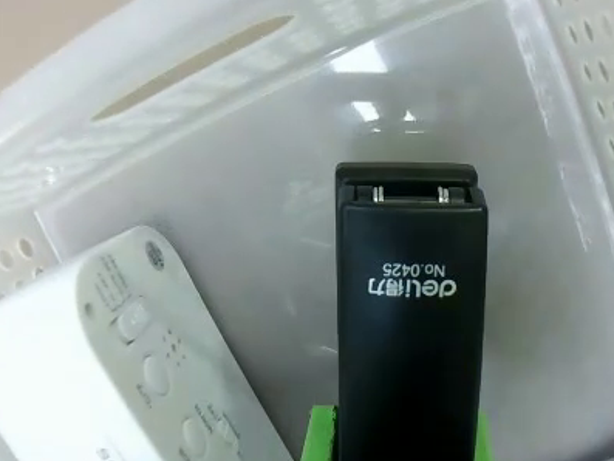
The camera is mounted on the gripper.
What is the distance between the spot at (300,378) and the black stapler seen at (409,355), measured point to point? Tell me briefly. distance from the spot at (300,378) to the black stapler seen at (409,355) is roughly 108 mm
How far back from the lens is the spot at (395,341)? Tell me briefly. Seen from the camera, the spot at (395,341) lies at a depth of 100 mm.
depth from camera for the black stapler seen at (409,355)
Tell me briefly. Measured from the camera, the black stapler seen at (409,355) is 100 mm away.
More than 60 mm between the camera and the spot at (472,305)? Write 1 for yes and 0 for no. 1
